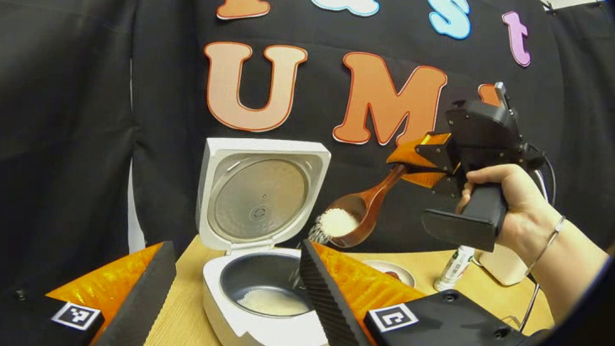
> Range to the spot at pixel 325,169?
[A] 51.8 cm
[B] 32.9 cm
[A] 51.8 cm
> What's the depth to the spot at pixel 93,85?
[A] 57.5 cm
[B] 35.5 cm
[A] 57.5 cm
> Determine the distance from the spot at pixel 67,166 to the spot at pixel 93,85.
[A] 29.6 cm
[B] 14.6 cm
[A] 29.6 cm
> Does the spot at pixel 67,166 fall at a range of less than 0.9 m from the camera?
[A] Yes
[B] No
[A] Yes
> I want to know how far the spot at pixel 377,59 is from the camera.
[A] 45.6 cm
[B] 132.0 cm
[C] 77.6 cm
[C] 77.6 cm
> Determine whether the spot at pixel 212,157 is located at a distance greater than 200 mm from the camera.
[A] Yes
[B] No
[A] Yes
